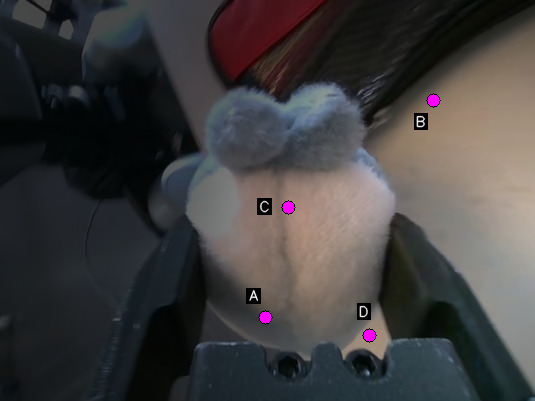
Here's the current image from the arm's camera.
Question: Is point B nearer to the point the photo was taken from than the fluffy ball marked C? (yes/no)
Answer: no

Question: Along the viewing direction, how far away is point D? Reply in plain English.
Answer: In camera coordinates, point D has a depth of 17.0 centimeters.

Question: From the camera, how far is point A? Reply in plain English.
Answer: Along the camera's viewing axis, point A is 10.9 centimeters out.

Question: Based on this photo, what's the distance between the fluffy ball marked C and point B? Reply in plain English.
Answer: The direct distance between the fluffy ball marked C and point B works out to 9.7 centimeters.

